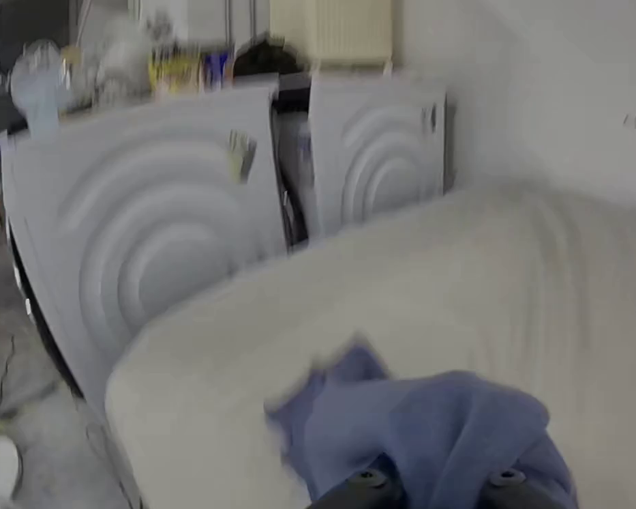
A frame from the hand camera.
Operator: If I'm looking through this camera, how far away is the surface at column 363, row 132?
Robot: 98.5 cm
Operator: Does the surface at column 240, row 453 or the surface at column 489, row 9 sit farther from the camera?
Robot: the surface at column 489, row 9
Operator: Check whether the distance from the camera to the surface at column 570, row 317 exceeds 30 cm. (Y/N)
Robot: Y
Operator: depth from camera for the surface at column 317, row 72
Robot: 113.4 cm
Operator: Which one is less deep in the scene, the surface at column 245, row 27 or the surface at column 611, row 449?
Robot: the surface at column 611, row 449
